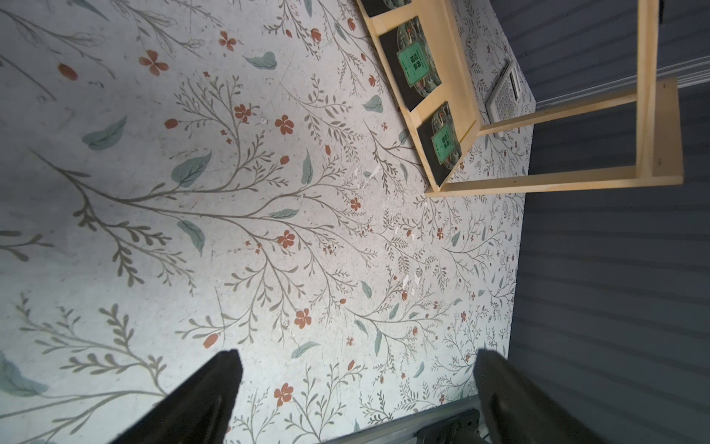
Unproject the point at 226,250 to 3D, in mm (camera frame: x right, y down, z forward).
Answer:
(-100, 21, 195)

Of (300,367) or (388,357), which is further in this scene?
(388,357)

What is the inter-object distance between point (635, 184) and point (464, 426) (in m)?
0.43

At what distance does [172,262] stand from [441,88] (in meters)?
0.36

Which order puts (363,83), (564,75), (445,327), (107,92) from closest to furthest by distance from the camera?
(107,92) → (363,83) → (445,327) → (564,75)

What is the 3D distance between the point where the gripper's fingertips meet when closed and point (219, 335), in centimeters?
14.6

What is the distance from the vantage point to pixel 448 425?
405mm

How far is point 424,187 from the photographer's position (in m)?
0.36

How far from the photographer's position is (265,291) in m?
0.21

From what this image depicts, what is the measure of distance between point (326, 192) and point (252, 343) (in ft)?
0.47

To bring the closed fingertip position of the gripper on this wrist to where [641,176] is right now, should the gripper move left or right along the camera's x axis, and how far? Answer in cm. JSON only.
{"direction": "right", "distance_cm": 23.7}

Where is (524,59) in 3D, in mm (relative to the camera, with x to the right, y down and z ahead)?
(422, -377, 616)

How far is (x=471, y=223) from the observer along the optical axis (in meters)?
0.46

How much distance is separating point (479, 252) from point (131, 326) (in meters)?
0.50

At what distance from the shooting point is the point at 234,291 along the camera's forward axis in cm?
19.9

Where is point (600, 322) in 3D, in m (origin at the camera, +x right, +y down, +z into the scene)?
(0.535, 0.204, 0.540)

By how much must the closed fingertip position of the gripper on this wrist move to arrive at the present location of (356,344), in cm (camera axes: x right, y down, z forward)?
(0.2, 8.1, 18.8)

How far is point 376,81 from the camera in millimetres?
297

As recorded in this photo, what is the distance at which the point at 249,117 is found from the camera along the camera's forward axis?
0.669 feet

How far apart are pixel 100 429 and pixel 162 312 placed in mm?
68

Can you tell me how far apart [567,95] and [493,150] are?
1.246ft

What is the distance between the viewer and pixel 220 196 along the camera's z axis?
19.2 centimetres

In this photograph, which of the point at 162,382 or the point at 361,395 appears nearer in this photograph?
the point at 162,382

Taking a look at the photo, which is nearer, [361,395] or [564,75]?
[361,395]

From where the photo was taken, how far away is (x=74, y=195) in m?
0.14

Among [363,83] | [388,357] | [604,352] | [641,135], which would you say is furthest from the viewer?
[604,352]

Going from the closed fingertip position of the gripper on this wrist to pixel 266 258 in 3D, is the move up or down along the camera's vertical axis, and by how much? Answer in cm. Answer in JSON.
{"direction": "up", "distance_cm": 2.1}
